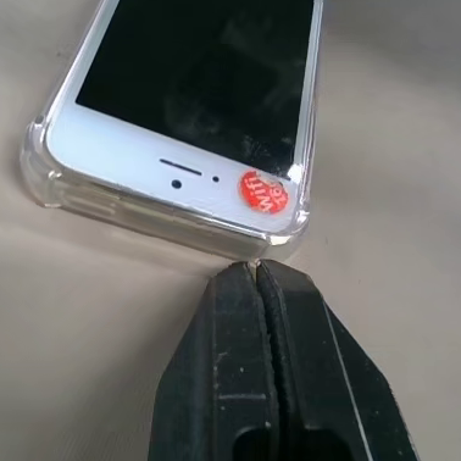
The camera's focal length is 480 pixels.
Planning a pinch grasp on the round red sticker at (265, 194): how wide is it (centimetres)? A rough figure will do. 1
